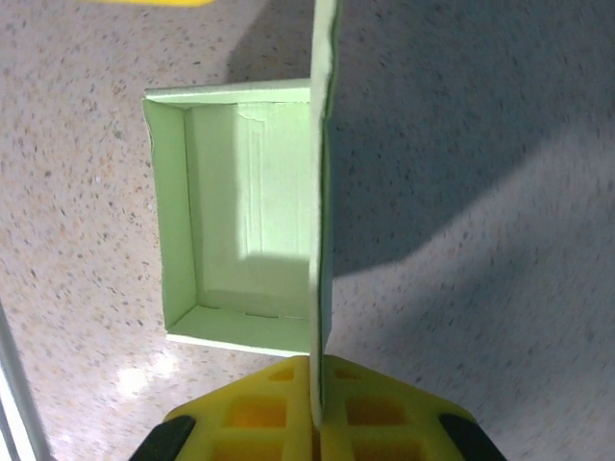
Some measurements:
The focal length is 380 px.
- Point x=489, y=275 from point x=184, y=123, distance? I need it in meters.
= 0.236
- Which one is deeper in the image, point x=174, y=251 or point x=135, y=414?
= point x=135, y=414
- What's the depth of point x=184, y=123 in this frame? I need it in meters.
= 0.246
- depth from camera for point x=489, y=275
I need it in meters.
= 0.269
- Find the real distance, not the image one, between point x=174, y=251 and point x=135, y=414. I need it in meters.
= 0.141
